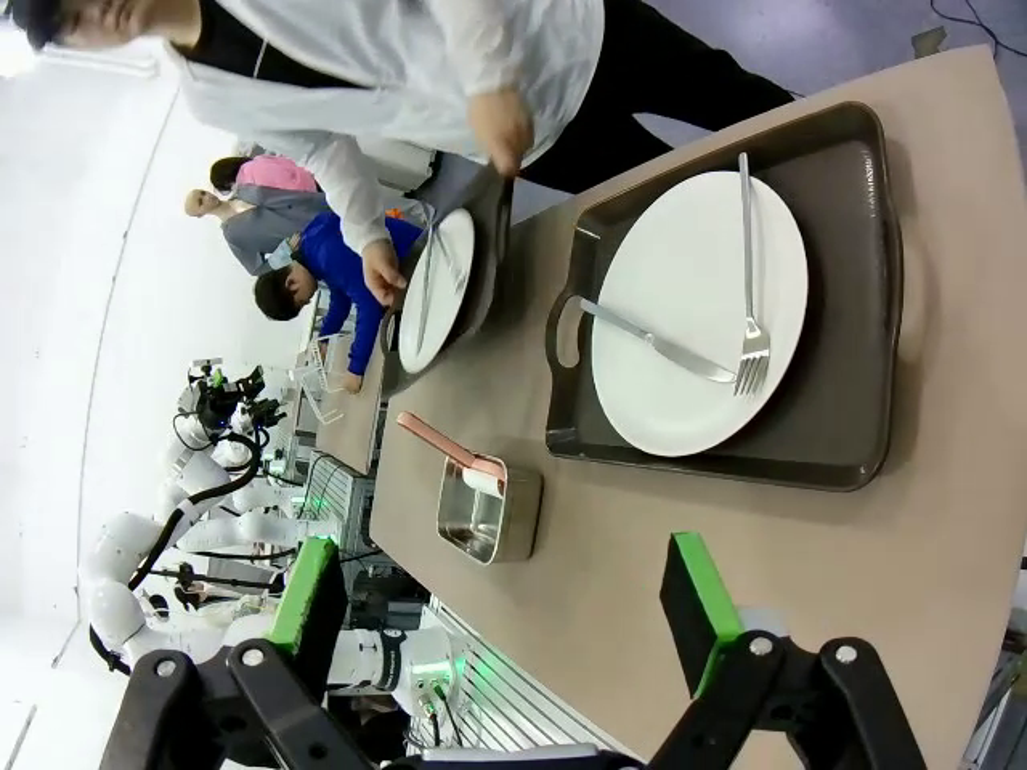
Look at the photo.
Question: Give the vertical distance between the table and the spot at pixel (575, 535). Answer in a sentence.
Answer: The spot at pixel (575, 535) is 0.0cm above the table.

